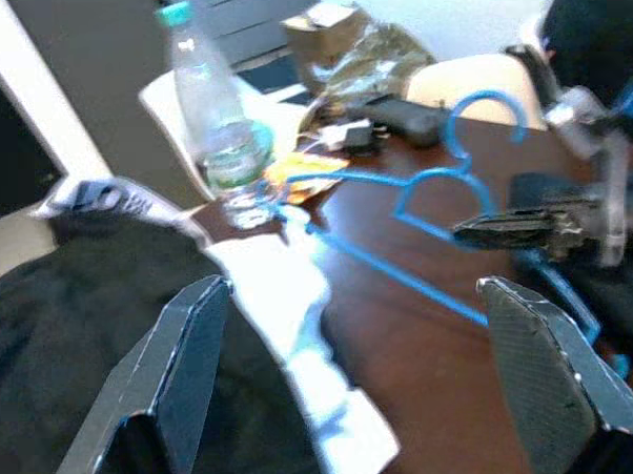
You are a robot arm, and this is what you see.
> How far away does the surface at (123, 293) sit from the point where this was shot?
22.6 centimetres
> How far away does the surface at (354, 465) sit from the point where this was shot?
23.1 centimetres
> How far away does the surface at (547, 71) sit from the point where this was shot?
80.7 centimetres
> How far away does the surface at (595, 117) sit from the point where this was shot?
28.2 centimetres
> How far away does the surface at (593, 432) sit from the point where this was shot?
6.5 centimetres
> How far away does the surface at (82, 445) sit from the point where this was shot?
6.3 centimetres
